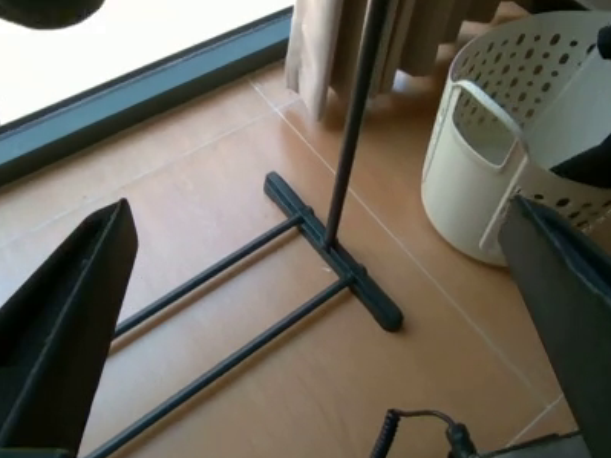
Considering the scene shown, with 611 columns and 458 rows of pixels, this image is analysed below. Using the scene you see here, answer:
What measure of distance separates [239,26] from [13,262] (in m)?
0.75

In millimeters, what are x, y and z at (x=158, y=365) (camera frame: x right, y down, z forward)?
(-262, 241, 877)

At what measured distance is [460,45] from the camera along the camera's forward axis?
136.4 centimetres

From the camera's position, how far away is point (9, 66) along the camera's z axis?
98.2 cm

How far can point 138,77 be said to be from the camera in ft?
3.72

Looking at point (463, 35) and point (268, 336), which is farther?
point (463, 35)

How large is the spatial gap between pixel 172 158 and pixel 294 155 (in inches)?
10.74

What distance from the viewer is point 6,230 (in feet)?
3.27

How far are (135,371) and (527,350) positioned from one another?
711mm

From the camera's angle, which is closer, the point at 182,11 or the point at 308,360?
the point at 308,360

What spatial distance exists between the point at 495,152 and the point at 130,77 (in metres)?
0.85

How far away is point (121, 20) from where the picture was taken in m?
1.06

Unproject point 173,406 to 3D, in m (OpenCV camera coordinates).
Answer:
(-0.222, 0.298, 0.829)

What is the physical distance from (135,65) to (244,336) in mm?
685

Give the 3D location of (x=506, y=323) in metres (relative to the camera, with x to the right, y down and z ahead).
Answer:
(0.376, 0.180, 0.964)

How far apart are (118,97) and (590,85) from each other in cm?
96.6

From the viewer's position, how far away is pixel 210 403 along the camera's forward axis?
850 mm

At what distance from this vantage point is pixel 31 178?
3.474 ft

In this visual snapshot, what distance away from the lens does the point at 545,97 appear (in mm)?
1059

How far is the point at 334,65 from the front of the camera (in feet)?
3.66
